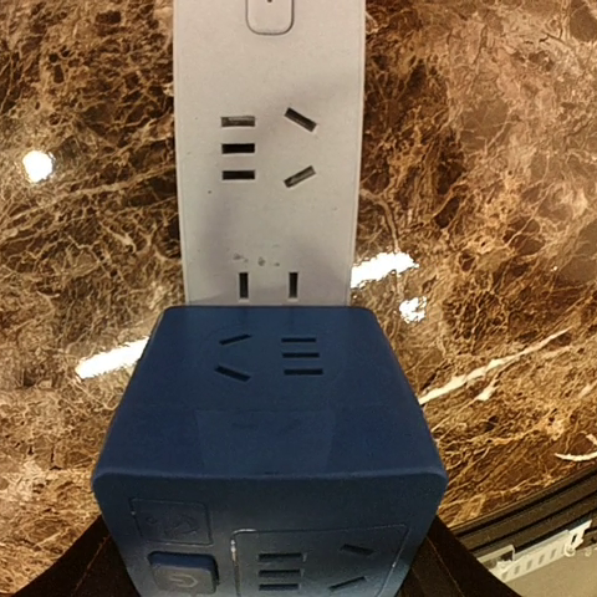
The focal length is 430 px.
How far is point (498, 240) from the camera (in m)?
0.135
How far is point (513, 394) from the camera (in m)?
0.167
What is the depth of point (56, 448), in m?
0.170
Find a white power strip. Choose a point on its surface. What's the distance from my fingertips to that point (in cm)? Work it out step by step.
Where the fingertips would meet: pixel (269, 515), depth: about 9.4 cm
White power strip: pixel (270, 77), depth: about 8.7 cm
Forward = object depth - fingertip depth = 8.7 - 9.4 = -0.7 cm
Right of the fingertips: about 0.0 cm
Down from the fingertips: about -10.1 cm
Straight-line distance = sqrt(forward^2 + right^2 + down^2) = sqrt((-0.7)^2 + 0.0^2 + (-10.1)^2) = 10.1 cm
